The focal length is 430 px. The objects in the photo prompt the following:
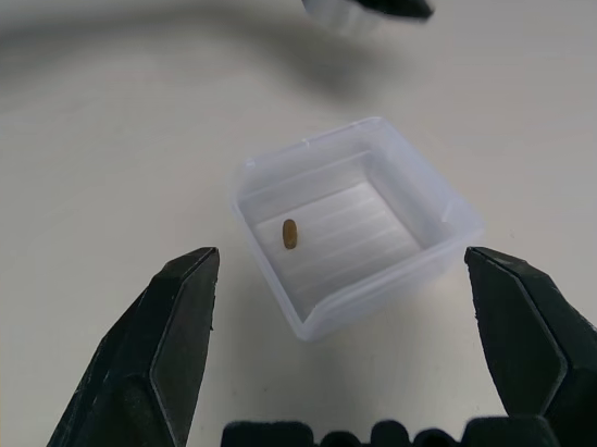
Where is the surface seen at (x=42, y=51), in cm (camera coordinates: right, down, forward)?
(-25.6, -17.2, 43.4)

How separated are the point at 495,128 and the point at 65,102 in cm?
36.5

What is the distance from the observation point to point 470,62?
1.332ft

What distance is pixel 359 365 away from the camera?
0.22 meters

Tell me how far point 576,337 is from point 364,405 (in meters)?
0.15

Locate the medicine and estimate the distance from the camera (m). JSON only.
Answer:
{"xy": [290, 233], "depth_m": 0.259}

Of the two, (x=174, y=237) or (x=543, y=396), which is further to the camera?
(x=174, y=237)

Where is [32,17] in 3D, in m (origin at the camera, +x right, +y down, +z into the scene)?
(-0.296, -0.228, 0.482)

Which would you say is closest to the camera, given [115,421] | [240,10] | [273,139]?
[115,421]

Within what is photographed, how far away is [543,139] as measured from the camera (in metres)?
0.33

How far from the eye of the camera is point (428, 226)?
0.28 meters

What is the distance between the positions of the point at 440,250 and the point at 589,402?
6.84 inches

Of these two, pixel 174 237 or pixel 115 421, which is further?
pixel 174 237

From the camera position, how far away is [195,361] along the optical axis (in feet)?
0.33

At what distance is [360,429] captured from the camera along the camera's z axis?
0.20m

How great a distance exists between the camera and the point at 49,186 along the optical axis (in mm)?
310

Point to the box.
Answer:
(435, 195)

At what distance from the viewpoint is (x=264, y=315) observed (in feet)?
0.79

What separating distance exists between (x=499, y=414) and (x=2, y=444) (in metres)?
0.24
